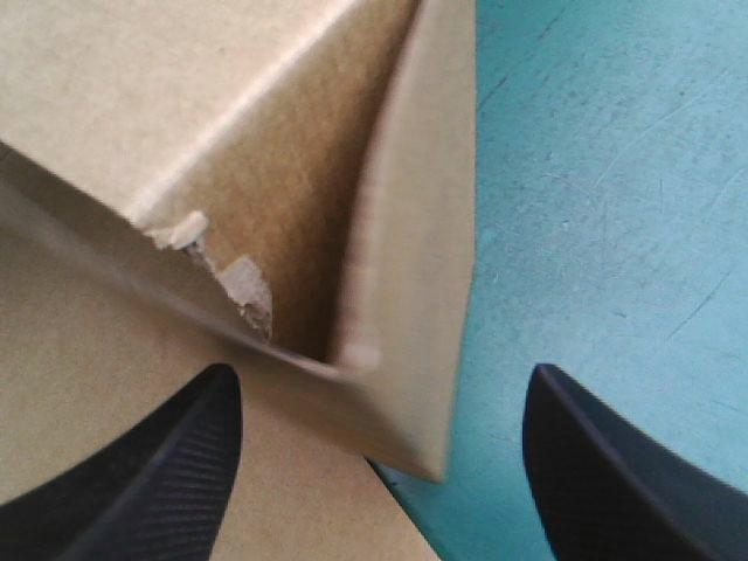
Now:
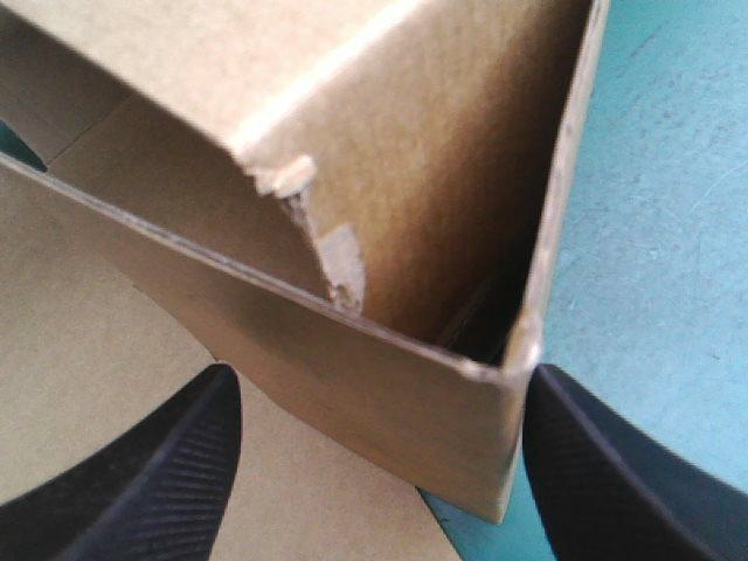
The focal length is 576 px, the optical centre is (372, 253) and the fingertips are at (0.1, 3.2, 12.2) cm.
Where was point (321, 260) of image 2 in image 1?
[225, 288]
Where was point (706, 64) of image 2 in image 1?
[606, 44]
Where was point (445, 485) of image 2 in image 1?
[381, 455]
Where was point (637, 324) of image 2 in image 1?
[553, 291]
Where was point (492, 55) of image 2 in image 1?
[362, 93]
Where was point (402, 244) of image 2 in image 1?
[304, 259]
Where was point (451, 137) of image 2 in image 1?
[335, 165]
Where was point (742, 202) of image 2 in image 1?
[642, 172]
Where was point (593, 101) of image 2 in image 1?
[506, 83]
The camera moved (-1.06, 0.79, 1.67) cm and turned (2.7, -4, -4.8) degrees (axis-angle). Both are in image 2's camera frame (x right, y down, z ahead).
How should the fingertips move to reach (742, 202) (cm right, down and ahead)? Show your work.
Same point in image 1: (642, 172)
Lens distortion: small
With the camera's turn undone = (642, 172) rotated by (-2.7, 4, 4.8) degrees = (696, 222)
Parallax in x = 696 - 742 = -46 px
Pixels from centre = 696 - 372 = 324 px
Depth = (focal length * move right - pixels from centre * move ahead) / parallax = (576 * (-1.06) - 324 * 1.67) / (-46) = (-610.56 - 541.08) / (-46) = -1151.64 / (-46) = 25.0 cm
Right of the camera ≈ 15.9 cm
Down from the camera ≈ -2.2 cm
From the fingertips = (right, down, depth) - fingertips = (15.9, -2.2, 25.0) - (0.1, 3.2, 12.2) = (15.8, -5.4, 12.8) cm
Would the fingertips close on that exact spot? no
